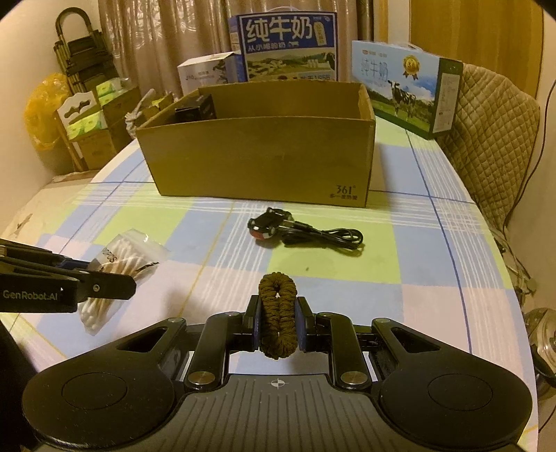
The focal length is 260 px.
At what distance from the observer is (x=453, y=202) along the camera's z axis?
345 millimetres

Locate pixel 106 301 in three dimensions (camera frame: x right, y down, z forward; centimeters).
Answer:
(-12.9, 4.6, 16.1)

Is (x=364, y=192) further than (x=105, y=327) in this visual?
Yes

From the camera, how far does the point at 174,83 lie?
1489mm

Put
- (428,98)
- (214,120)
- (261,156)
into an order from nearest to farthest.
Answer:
(214,120) → (261,156) → (428,98)

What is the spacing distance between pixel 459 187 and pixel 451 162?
36.6cm

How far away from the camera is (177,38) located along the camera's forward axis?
124.1 cm

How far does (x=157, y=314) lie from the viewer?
0.253 m

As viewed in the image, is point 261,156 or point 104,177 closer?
point 261,156

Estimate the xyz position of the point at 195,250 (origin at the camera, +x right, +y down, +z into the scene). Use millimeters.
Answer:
(-104, 13, 318)

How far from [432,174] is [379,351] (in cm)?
44.1

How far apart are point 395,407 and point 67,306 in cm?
16.0

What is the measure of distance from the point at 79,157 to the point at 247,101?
132.1 cm

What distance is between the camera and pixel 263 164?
1.085 ft

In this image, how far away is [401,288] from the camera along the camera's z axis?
0.251 meters

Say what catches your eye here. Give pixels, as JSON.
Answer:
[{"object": "brown braided hair tie", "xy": [278, 313]}]

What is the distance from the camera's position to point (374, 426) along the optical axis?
40 mm

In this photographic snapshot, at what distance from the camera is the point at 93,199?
44.4cm
